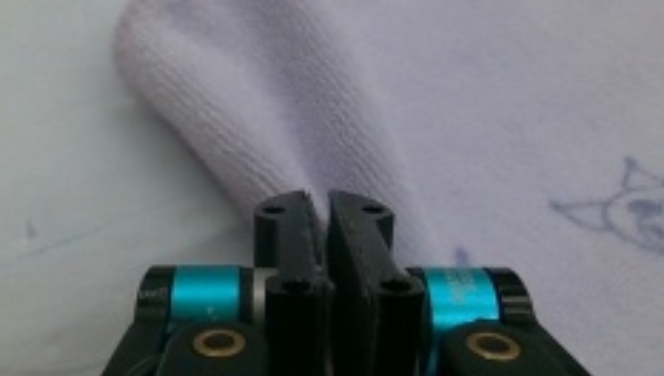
Point x=152, y=35 is how far from the camera? Report lengths in centimeters. Number only. -> 11.1
What is the depth value of point x=195, y=115? Report lengths in centimeters. Number only. -> 10.5
From the camera's point of view, is point x=64, y=126 or point x=215, y=300 farther away? -> point x=64, y=126
